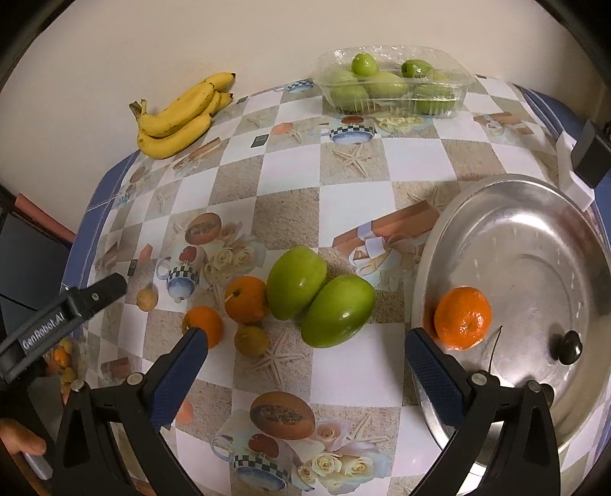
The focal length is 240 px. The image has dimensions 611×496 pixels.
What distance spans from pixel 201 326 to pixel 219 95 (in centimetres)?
37.9

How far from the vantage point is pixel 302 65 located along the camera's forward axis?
0.291 meters

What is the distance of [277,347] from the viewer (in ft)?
0.571

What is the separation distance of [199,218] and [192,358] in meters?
0.200

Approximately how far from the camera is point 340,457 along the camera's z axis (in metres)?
0.127

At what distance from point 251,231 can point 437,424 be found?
217mm

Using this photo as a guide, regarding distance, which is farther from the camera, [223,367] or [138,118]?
[138,118]

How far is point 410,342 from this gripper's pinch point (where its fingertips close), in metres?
0.058

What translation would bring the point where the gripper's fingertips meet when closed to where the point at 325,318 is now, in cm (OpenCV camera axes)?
(1.2, -0.2, 1.0)

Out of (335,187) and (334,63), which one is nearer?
(335,187)

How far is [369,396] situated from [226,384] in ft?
0.384

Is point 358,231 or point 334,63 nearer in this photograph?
point 358,231

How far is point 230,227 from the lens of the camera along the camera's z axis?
23.0cm

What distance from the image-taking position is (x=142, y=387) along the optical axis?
59 millimetres

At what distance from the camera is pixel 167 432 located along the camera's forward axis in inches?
6.54

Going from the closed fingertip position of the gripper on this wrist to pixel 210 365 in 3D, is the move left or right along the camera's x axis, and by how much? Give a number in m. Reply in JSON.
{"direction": "left", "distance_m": 0.085}

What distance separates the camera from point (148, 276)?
247 millimetres

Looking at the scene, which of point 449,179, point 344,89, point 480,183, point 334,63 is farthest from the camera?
point 334,63

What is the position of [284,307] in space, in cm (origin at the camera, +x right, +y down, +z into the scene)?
(-1.3, 3.1, 15.6)

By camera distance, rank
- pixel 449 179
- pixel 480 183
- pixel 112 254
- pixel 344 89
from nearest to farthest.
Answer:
pixel 480 183 → pixel 449 179 → pixel 344 89 → pixel 112 254

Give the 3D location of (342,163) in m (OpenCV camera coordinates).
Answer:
(0.038, -0.098, 0.216)

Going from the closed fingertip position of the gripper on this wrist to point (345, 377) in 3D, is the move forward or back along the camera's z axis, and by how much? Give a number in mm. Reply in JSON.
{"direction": "forward", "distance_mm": 22}

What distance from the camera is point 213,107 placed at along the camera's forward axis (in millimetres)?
319

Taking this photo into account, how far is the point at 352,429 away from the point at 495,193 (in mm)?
213

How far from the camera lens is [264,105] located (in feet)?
1.022

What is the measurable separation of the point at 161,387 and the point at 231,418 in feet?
0.431

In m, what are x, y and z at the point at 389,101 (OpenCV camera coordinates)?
(0.097, -0.182, 0.206)
